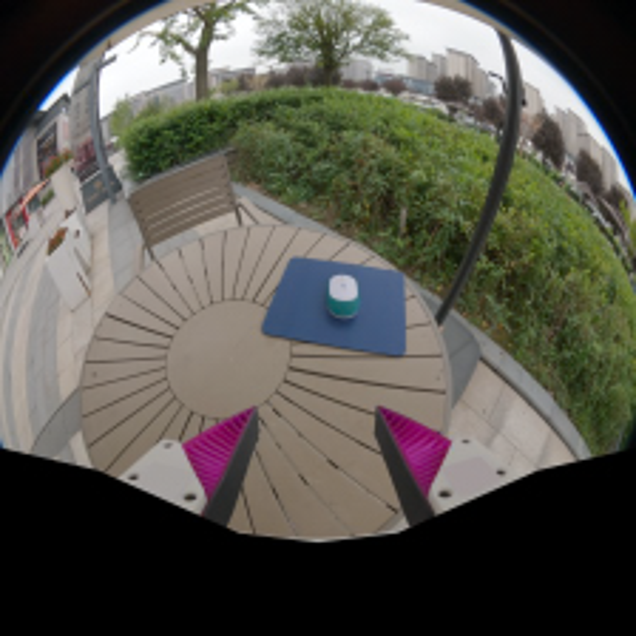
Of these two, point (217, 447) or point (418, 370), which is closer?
point (217, 447)

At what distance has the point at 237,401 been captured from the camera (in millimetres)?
360

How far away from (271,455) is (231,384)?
132mm

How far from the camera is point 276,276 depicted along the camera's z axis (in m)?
0.52

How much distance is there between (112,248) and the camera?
6.192ft

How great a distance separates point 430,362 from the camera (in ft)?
1.31

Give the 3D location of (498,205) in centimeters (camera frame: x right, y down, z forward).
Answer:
(51.8, -32.0, 51.4)

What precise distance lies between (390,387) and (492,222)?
605 millimetres

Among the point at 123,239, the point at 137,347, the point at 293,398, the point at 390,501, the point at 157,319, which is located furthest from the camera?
the point at 123,239

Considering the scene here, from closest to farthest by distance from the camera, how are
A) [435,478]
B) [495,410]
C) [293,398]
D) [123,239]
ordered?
[435,478], [293,398], [495,410], [123,239]

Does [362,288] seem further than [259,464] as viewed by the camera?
Yes

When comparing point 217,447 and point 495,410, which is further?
point 495,410

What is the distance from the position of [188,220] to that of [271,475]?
103.3 centimetres

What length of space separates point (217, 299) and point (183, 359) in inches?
5.69

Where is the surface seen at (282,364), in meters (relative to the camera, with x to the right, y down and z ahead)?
(-0.059, 0.078, 0.401)

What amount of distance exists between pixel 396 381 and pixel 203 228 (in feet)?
7.13

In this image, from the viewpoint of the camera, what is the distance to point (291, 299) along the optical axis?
0.48 metres

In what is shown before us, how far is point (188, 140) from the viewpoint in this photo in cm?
218.6

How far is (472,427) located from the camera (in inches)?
38.60

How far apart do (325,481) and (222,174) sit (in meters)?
1.13

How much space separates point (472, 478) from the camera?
6.2 cm

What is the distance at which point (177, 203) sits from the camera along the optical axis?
85.8cm

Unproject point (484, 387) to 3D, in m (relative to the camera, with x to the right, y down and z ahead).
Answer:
(0.914, 0.389, 1.104)
